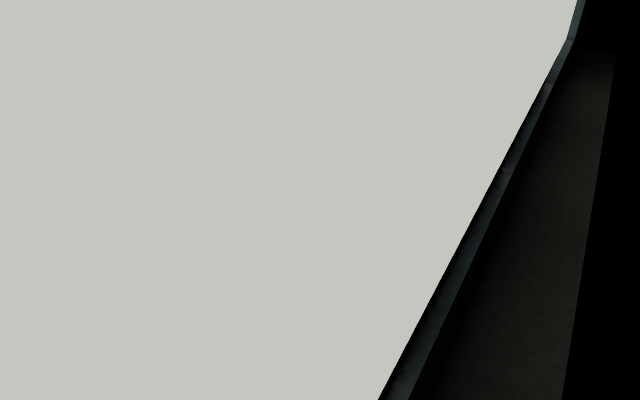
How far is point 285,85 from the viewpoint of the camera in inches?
16.42

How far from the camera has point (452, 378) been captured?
5.042 feet

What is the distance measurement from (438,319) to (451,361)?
0.293 meters

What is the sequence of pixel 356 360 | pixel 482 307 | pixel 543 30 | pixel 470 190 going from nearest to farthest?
pixel 356 360
pixel 470 190
pixel 482 307
pixel 543 30

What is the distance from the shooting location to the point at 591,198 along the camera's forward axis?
8.083 feet

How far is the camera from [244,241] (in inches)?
16.85

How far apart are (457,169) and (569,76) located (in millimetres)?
3394

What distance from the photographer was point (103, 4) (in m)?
0.246

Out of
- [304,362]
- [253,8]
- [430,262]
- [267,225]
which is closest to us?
[253,8]

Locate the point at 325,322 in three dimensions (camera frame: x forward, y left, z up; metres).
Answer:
(0.677, -0.007, -0.162)

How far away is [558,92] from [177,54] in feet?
13.010

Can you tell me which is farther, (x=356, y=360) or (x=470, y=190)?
(x=470, y=190)

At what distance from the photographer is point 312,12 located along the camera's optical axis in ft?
1.388

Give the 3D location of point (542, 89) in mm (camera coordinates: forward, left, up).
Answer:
(2996, -1306, 649)

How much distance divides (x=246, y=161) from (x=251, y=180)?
20 millimetres

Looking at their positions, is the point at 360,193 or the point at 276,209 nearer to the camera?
the point at 276,209

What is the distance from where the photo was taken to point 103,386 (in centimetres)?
32.2

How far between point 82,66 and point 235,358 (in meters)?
0.313

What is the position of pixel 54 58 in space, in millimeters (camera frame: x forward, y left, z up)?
(231, 120, 64)

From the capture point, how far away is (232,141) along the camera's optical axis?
37.3 centimetres

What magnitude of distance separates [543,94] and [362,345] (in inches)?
98.96

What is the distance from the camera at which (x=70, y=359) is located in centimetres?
29.0

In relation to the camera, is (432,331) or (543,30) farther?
(543,30)
